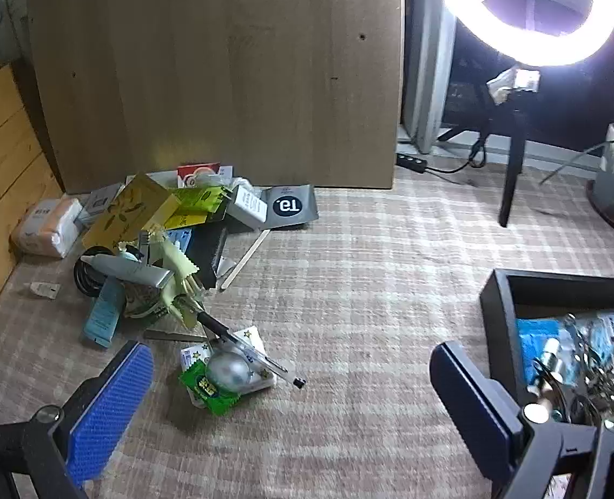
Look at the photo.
distance camera the point at <428, 216>
(Unit: mm)
The range from the camera to the point at <428, 216> is 388 mm.
Is the point at <49, 145> nearer to the camera than the point at <180, 498>, or the other way round?
Between the point at <180, 498> and the point at <49, 145>, the one more in the foreground is the point at <180, 498>.
Would you say the point at <371, 270> or the point at <280, 136> is farther from the camera?
Comparing the point at <280, 136> and the point at <371, 270>, the more distant object is the point at <280, 136>.
Give me the range from the camera to the point at <337, 125>. (Unit: mm)
The depth of the point at <337, 125> is 376 mm.
From the camera, how far is the point at <377, 112> in mm?
The point at <377, 112> sits 361 mm from the camera.
what's the real distance the point at <49, 145> to the point at <377, 112>
(Unit: mm)
Straight-line distance, the point at <49, 145> to the point at <377, 112>: 516 mm.
